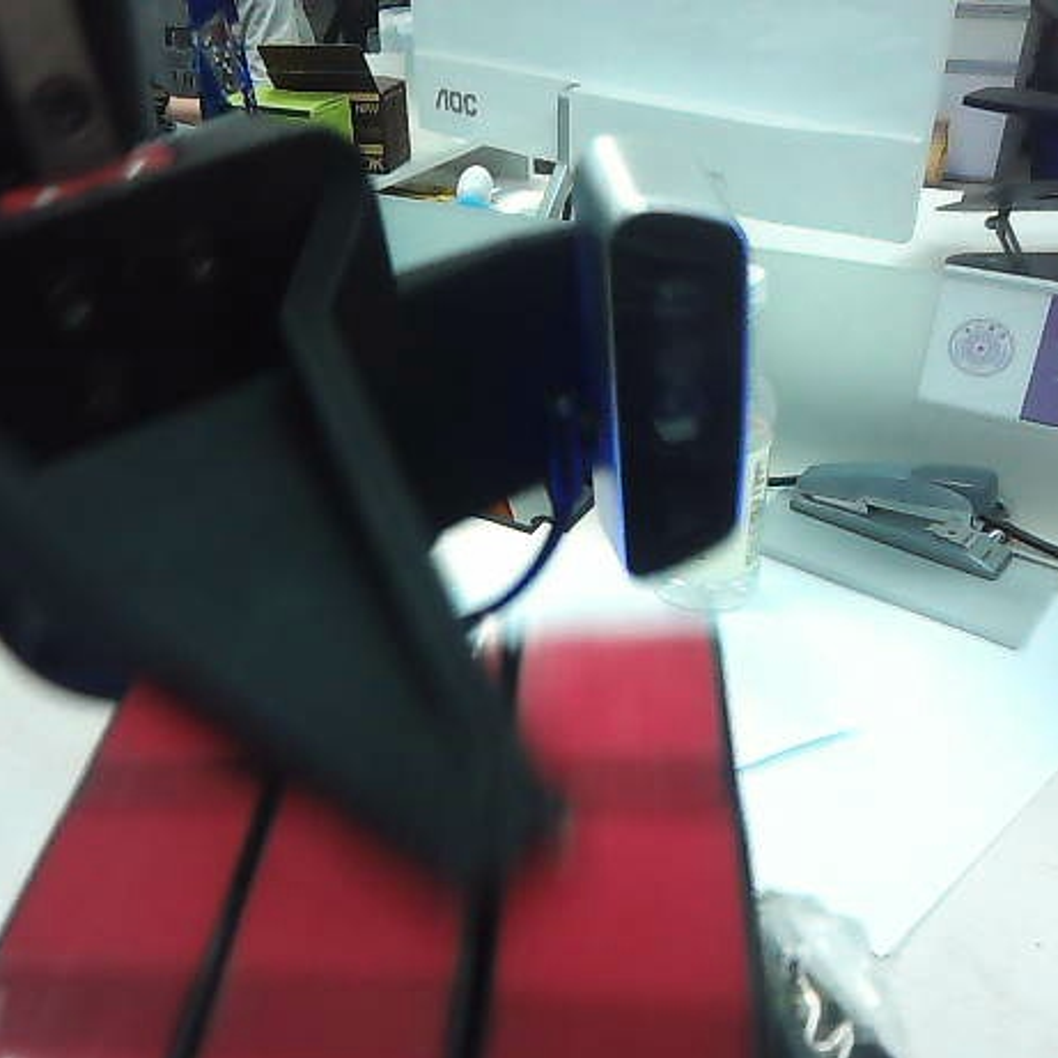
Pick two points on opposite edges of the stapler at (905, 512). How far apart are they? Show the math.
True size ≈ 5.2 cm
Opposite edges: (894, 544), (922, 466)
Apparent size = sqrt((922 - 894)^2 + (544 - 466)^2) = 83 px
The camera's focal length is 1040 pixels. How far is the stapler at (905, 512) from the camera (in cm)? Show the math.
Depth = focal length * true size / apparent size = 1040 * 5.2 / 83 = 65.2 cm
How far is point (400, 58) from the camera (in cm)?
116.6
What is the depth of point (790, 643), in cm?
60.9
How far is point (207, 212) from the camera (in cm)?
13.0
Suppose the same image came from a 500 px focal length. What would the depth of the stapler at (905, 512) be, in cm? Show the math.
Depth = focal length * true size / apparent size = 500 * 5.2 / 83 = 31.3 cm
